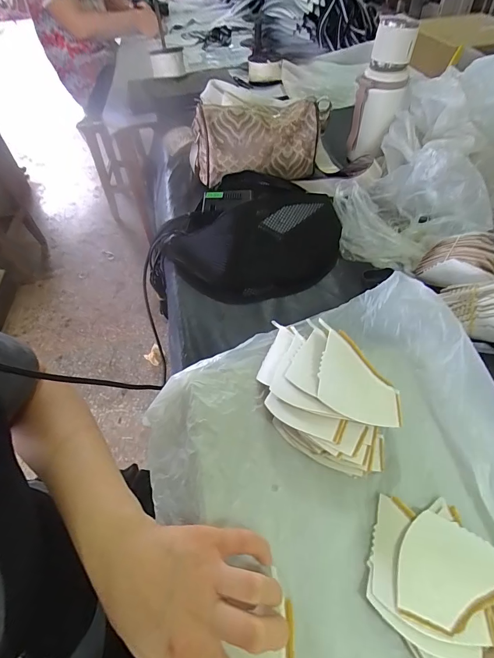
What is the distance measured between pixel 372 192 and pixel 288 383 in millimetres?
409

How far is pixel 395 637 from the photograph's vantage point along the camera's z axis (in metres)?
0.244

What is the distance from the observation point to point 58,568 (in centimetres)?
30.1

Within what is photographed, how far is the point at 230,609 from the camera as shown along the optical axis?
224mm

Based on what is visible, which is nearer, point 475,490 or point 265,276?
point 475,490

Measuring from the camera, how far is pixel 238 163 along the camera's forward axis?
637 millimetres

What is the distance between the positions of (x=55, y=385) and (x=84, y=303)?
4.157 feet

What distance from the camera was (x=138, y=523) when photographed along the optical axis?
267 mm

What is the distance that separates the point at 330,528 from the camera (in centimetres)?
28.6

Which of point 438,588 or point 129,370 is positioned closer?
point 438,588

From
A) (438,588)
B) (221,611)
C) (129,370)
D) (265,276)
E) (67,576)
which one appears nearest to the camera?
(221,611)

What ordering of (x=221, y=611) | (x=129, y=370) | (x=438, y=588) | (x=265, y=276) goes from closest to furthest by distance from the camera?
(x=221, y=611) < (x=438, y=588) < (x=265, y=276) < (x=129, y=370)

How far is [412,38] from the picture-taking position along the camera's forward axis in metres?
0.603

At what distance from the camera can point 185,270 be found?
51.5cm

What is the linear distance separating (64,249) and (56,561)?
5.734ft

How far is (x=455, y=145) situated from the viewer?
0.565m

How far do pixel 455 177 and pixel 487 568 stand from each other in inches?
18.73

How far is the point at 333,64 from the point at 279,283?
3.022 ft

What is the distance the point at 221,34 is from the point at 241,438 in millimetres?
1601

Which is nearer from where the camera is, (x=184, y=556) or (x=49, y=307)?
(x=184, y=556)

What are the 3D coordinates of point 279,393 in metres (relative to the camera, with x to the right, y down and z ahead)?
(0.031, 0.062, 0.333)

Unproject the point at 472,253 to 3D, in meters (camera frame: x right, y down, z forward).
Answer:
(0.294, -0.098, 0.450)

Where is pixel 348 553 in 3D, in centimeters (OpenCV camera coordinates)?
(8.0, 17.9, 27.4)
